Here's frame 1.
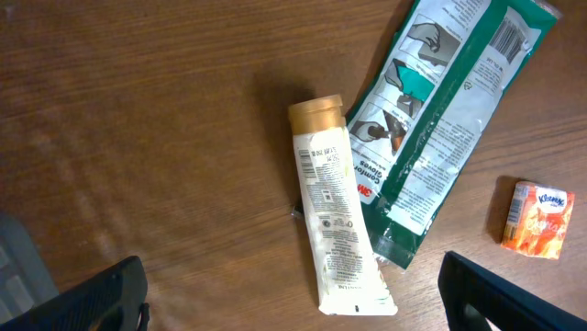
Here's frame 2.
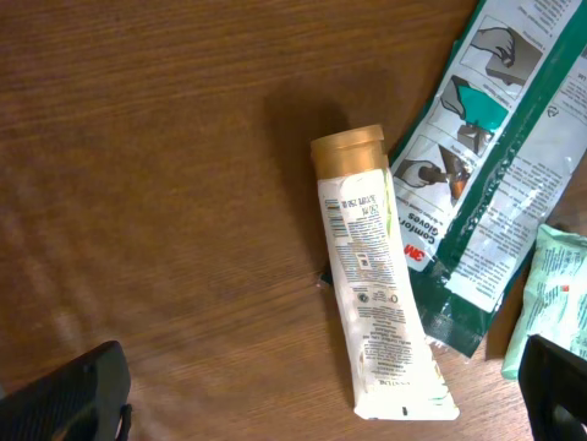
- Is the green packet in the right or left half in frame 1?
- Right.
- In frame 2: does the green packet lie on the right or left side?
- Right.
